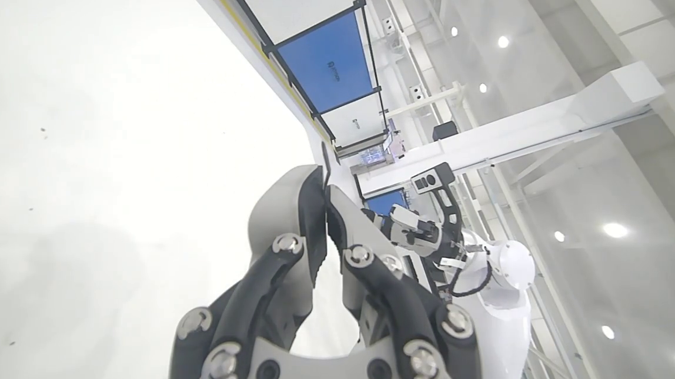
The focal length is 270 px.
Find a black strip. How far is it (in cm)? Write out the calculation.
Position in the image: (359, 2)
Edges: (277, 49), (364, 0)
Apparent size = √((364 − 277)² + (49 − 0)²) = 100 px
Real size ≈ 79.0 cm
Distance from the camera = focal length × real size / apparent size = 270 × 79.0 / 100 = 213.3 cm
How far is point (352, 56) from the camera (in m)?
2.49
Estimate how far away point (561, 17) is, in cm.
285.8
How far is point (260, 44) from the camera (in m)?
2.29
